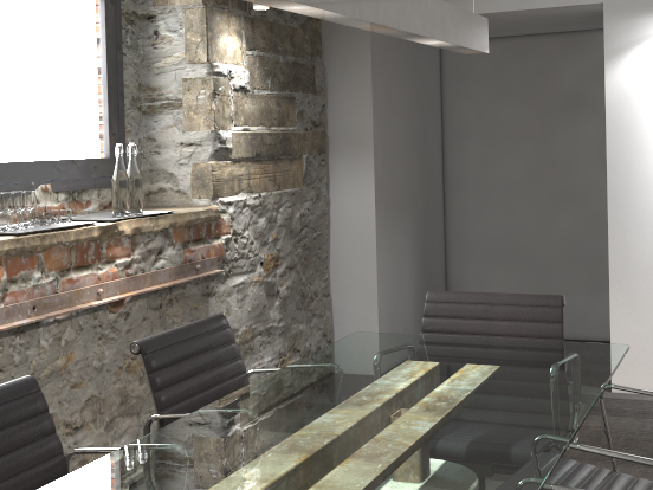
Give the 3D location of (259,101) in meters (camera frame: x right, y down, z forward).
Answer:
(-0.33, -0.72, 5.22)

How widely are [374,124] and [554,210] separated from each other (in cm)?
165

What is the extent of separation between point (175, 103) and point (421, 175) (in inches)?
91.4

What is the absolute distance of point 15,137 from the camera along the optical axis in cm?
413

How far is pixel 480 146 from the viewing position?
7.08 m

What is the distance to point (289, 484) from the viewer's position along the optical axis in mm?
2045

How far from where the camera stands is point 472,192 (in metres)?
7.13

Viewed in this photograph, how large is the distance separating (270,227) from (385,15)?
118 inches

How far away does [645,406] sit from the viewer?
5.26 m

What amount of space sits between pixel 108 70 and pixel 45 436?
2.53 m

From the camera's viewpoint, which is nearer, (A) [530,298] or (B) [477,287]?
(A) [530,298]

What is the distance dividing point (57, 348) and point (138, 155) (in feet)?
4.52

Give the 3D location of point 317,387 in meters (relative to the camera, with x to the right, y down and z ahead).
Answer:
(-0.02, 0.38, 2.82)

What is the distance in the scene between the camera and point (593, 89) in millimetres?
6747

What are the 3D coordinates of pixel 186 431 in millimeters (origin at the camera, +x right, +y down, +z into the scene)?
(-320, 423, 2435)

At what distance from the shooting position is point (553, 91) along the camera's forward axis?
685 centimetres

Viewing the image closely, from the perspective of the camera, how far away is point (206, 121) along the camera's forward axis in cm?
481

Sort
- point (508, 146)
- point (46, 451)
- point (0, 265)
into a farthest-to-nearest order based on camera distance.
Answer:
point (508, 146), point (0, 265), point (46, 451)

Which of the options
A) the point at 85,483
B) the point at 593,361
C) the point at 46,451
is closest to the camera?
the point at 85,483

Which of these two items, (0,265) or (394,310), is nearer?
(0,265)

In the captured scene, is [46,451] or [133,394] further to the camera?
[133,394]

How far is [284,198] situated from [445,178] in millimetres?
2003

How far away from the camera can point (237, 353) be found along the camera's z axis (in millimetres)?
3265
